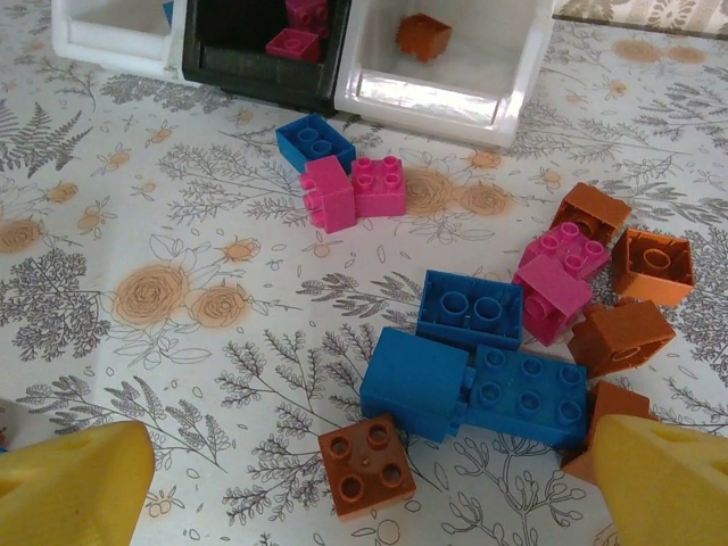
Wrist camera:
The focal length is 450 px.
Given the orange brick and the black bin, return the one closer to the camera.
orange brick

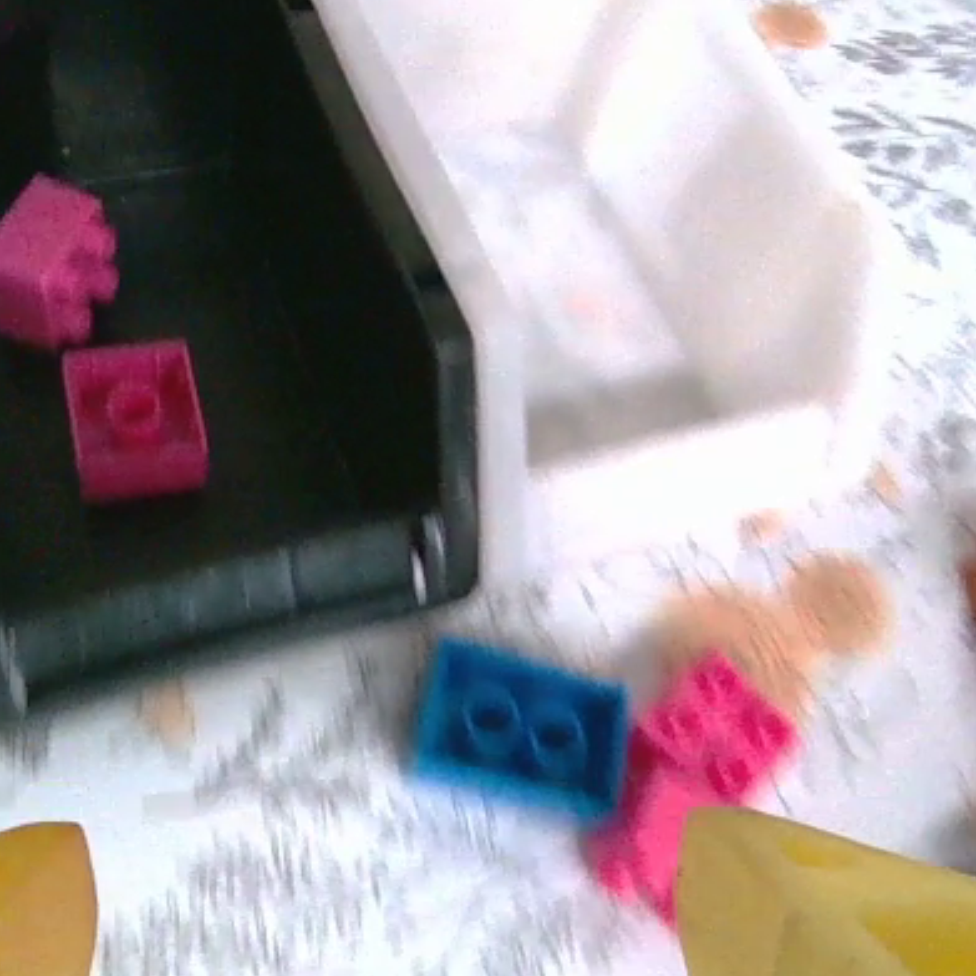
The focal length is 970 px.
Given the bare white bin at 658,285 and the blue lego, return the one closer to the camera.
blue lego

